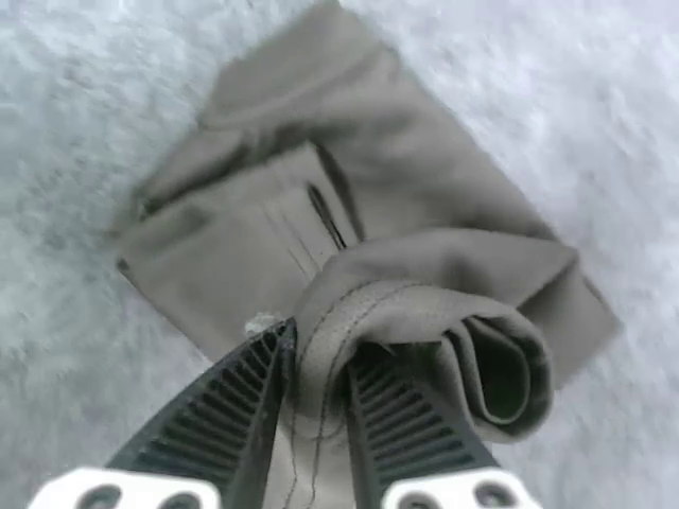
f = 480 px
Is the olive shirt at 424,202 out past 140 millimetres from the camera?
yep
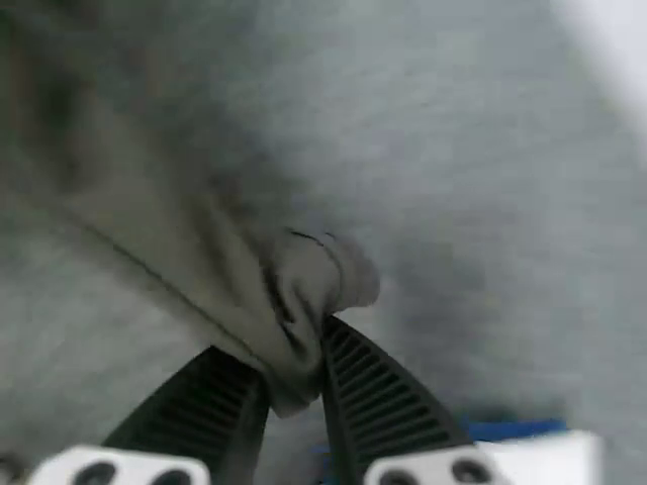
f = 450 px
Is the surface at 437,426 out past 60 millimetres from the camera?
yep
